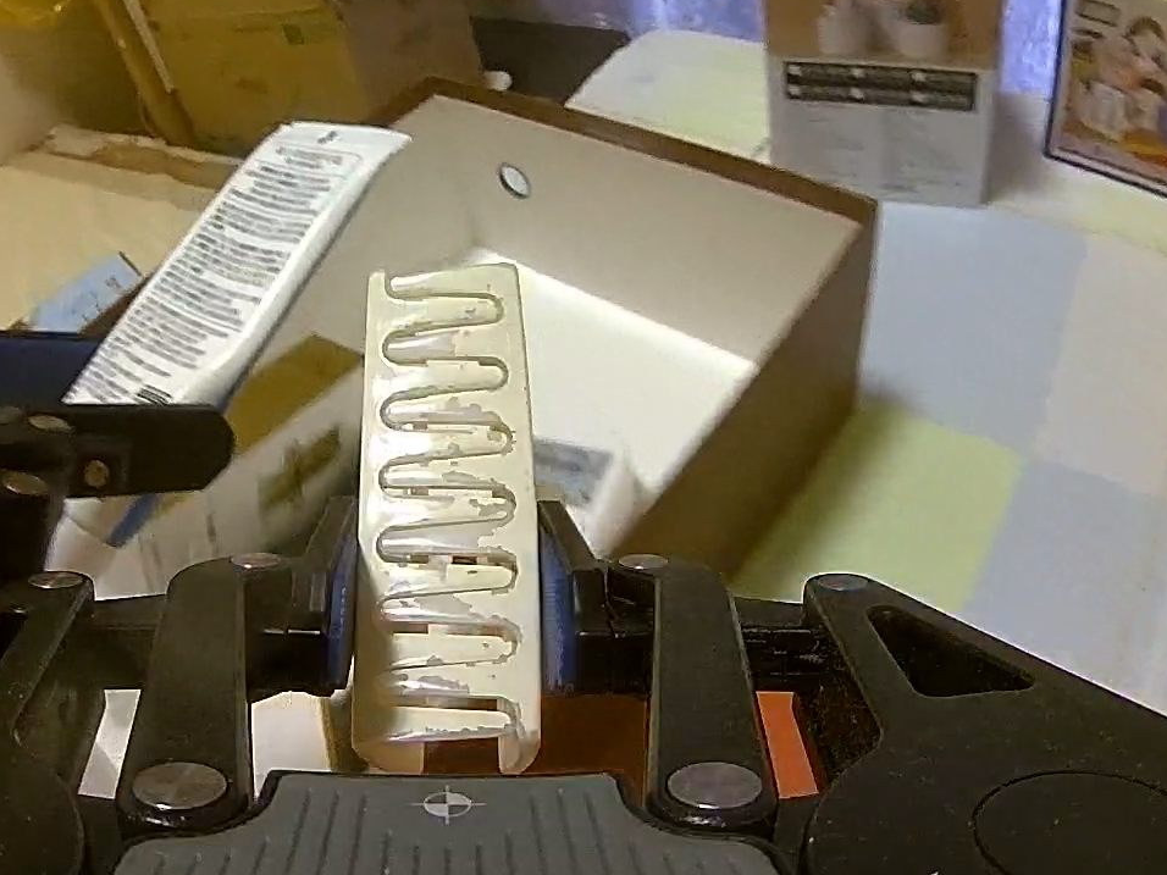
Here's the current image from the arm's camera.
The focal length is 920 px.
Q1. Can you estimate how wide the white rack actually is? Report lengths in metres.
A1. 0.025 m

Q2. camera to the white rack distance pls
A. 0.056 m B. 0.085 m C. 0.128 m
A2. C.

